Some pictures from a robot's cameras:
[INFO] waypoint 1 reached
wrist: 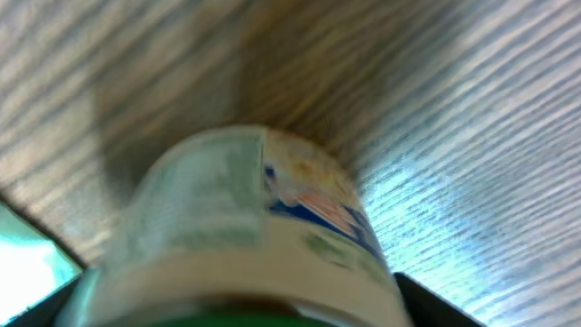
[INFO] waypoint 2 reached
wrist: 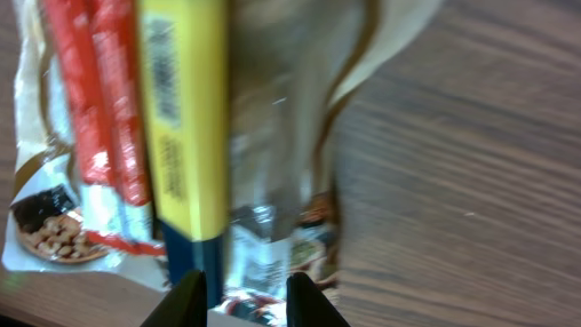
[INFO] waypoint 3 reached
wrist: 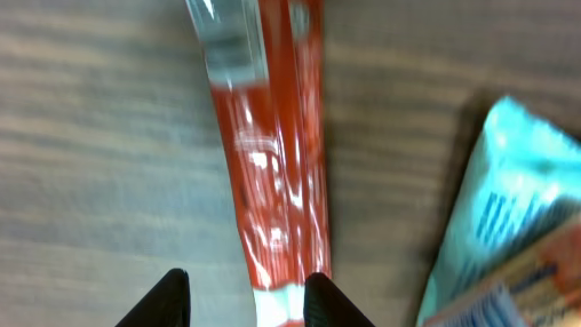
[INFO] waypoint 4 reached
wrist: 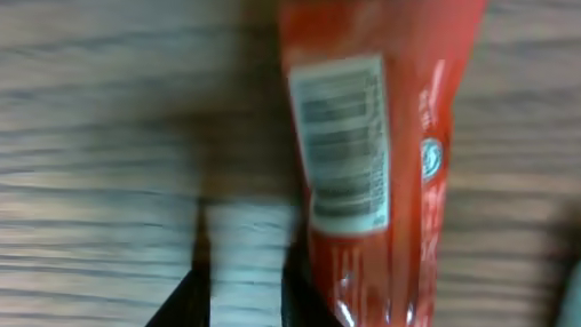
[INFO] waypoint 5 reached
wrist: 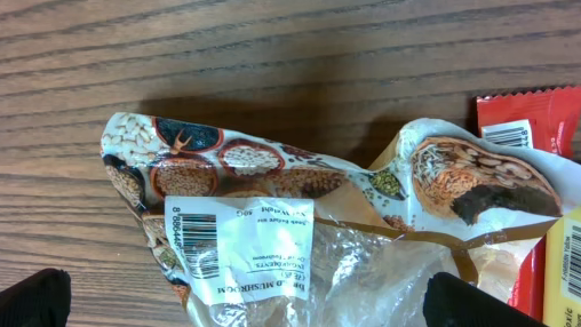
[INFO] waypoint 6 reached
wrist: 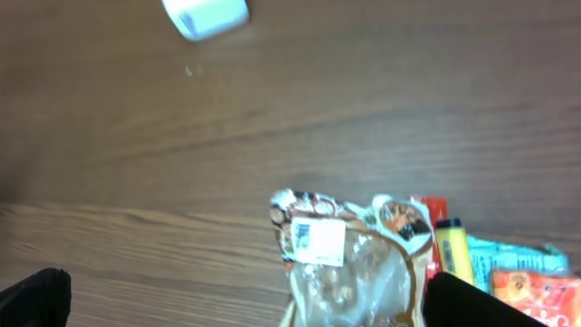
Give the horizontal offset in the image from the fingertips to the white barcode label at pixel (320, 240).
Right by 6.4 cm.
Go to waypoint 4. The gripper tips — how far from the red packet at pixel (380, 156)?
4.9 cm.
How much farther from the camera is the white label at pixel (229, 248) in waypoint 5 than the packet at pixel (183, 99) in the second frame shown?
3.2 cm.
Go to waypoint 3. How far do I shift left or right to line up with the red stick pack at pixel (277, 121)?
Right by 0.7 cm.
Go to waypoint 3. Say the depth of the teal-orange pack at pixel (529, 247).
9.4 cm.
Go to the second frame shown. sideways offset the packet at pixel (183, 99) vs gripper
Left by 1.6 cm.
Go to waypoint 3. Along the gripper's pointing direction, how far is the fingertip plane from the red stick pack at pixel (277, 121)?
2.4 cm.
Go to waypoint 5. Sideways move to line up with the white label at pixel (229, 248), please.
Left by 0.7 cm.
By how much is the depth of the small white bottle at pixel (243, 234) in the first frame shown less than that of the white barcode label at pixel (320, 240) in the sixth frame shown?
27.3 cm.
